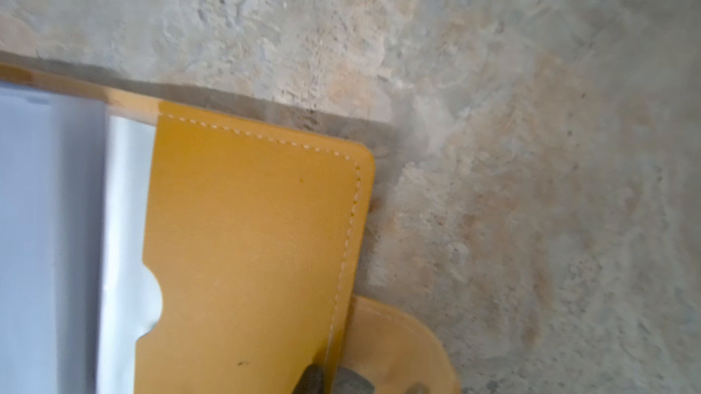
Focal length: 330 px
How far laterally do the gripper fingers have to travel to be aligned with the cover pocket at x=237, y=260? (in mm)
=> left 31 millimeters
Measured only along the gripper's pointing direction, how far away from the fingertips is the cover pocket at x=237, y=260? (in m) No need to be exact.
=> 0.01 meters
